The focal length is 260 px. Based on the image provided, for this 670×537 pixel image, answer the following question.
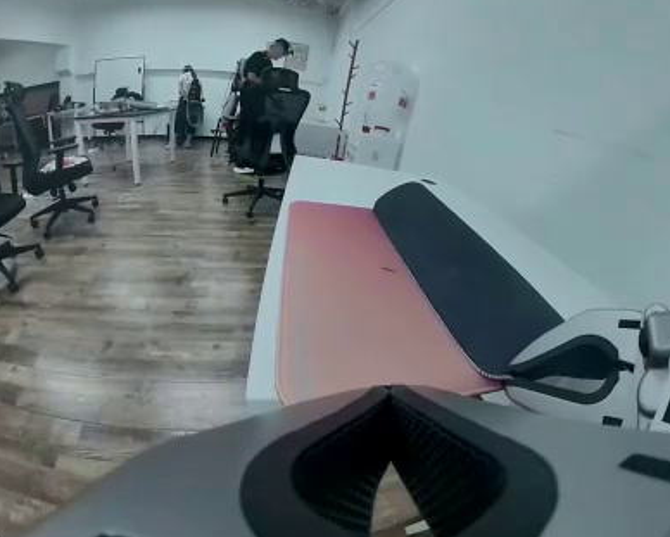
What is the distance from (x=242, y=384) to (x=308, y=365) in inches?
36.27

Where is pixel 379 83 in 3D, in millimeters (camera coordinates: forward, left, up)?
(1442, -244, 1183)

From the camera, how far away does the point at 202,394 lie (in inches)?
35.12

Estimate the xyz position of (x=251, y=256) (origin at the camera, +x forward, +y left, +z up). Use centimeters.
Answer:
(171.8, 55.1, 7.8)

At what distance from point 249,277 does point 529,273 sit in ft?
4.66

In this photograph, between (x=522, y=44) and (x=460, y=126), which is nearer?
(x=522, y=44)

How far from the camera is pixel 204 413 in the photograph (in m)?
0.83

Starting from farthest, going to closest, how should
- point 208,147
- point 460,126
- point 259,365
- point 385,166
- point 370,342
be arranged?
point 208,147 > point 385,166 > point 460,126 > point 370,342 > point 259,365

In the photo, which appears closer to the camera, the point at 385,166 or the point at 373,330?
the point at 373,330

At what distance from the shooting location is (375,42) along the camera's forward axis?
2.21 metres

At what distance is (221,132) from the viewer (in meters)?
4.03

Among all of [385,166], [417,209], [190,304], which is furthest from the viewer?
[385,166]

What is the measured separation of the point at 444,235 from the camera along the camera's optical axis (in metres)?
0.33

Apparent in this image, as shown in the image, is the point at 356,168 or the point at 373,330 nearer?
the point at 373,330

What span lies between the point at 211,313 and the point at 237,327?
16.3 cm

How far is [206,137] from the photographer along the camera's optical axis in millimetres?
4734

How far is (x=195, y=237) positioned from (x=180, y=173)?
1.78 m

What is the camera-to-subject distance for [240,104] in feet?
6.19

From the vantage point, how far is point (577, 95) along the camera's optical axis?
0.49 meters

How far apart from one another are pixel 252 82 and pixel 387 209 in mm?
1964

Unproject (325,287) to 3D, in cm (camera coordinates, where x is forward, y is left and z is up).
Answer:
(27.2, 1.0, -2.0)

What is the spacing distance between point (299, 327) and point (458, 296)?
0.17 m

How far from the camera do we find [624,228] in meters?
0.41
